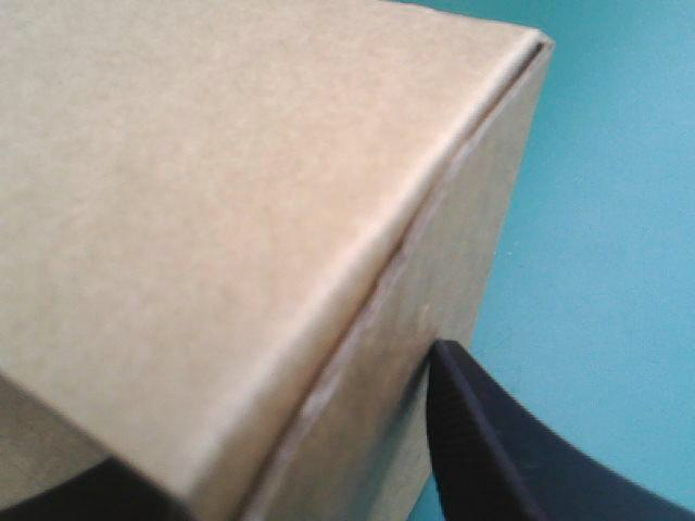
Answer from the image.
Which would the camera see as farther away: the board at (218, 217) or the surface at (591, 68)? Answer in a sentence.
In terms of distance to the camera, between the board at (218, 217) and the surface at (591, 68) the larger belongs to the surface at (591, 68).

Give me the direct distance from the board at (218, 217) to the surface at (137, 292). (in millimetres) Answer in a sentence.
Measured in 3D, the distance from the board at (218, 217) to the surface at (137, 292) is 14 mm.

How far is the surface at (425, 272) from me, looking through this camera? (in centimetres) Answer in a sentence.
Looking through the camera, the surface at (425, 272) is about 8.5 cm away.

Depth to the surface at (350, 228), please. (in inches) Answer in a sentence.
Measured from the camera, the surface at (350, 228) is 2.7 in away.

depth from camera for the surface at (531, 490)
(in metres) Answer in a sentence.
The surface at (531, 490) appears at a camera distance of 0.066 m.

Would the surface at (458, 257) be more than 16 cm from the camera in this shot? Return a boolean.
false

